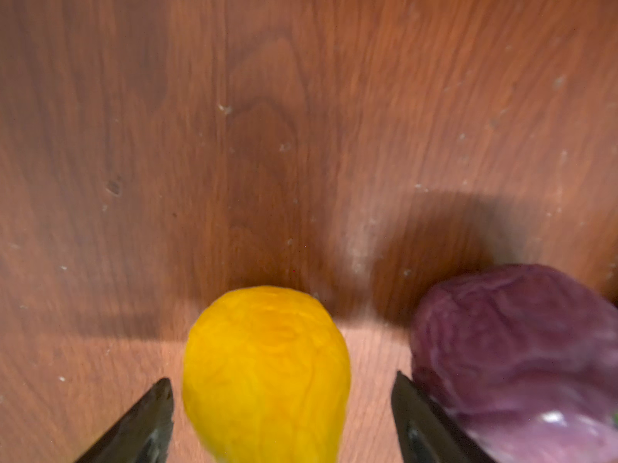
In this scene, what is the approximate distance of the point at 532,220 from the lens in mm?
108

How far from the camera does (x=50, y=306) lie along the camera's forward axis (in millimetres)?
93

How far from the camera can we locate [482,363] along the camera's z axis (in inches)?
3.23

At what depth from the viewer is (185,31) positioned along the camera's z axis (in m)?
0.072

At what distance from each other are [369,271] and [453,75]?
2.62 inches

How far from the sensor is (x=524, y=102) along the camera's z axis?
9.2 cm

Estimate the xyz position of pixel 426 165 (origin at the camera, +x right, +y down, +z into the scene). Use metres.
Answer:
(0.040, -0.021, 0.095)

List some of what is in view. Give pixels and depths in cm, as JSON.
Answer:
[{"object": "purple fruit", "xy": [521, 345], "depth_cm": 8.1}]

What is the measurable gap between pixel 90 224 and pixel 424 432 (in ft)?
0.407

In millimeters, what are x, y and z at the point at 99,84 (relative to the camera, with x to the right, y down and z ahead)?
(-62, -41, 72)

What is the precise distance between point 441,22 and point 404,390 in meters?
0.107

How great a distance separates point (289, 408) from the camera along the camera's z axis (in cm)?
6.8

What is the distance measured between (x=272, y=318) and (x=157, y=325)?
57mm

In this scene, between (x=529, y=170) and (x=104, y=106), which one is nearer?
(x=104, y=106)

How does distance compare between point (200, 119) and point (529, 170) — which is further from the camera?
point (529, 170)

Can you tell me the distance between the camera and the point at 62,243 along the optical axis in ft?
0.281

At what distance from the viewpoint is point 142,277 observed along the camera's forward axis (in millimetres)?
94
